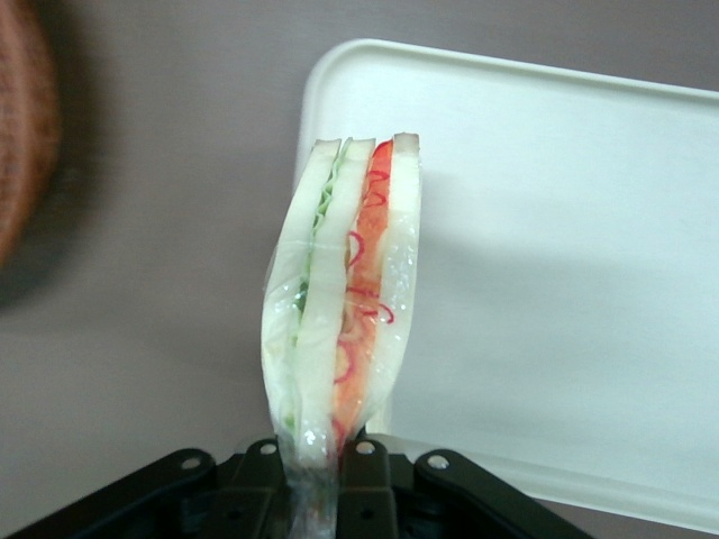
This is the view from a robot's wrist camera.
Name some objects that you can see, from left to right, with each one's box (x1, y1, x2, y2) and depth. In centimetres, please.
- brown wicker basket: [0, 0, 60, 266], 21.7 cm
- white tray: [298, 40, 719, 532], 27.9 cm

